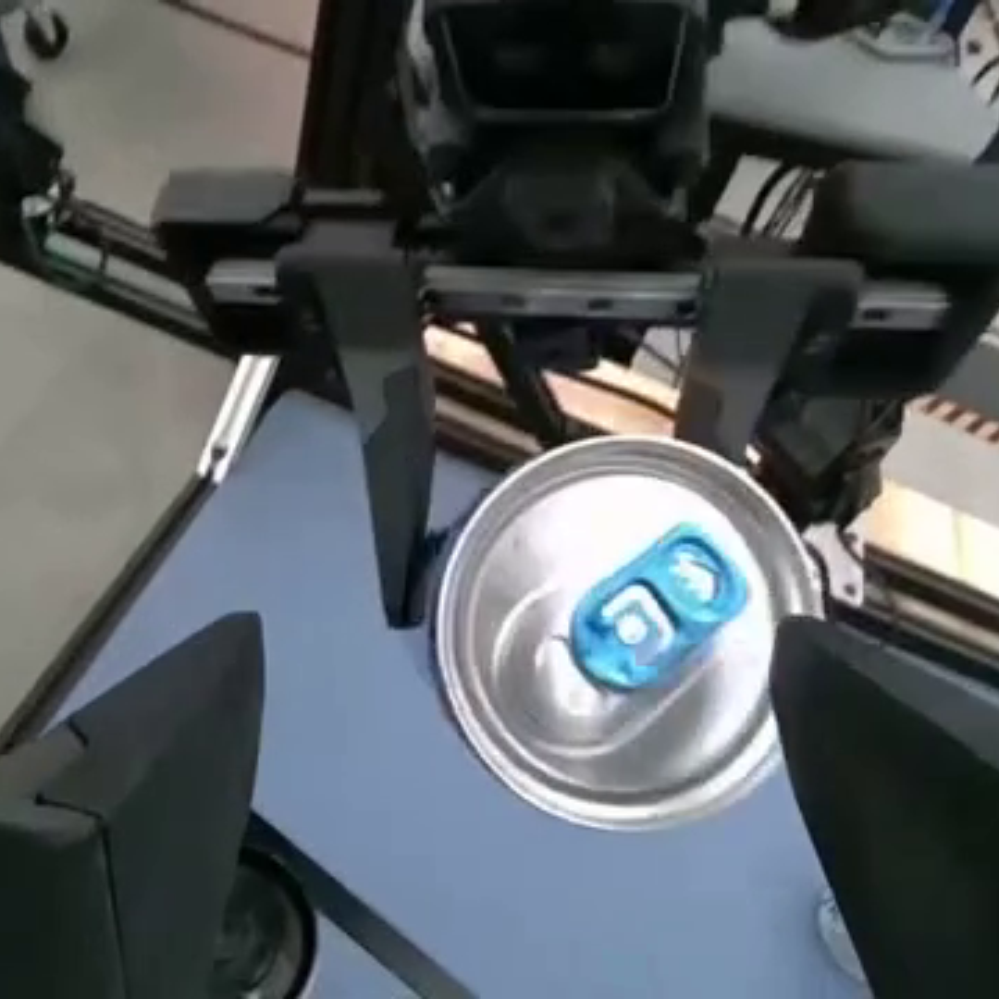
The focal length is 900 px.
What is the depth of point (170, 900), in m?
0.076
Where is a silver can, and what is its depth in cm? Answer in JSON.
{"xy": [631, 570], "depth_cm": 11.9}
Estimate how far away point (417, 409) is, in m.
0.189
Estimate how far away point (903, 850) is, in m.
0.080
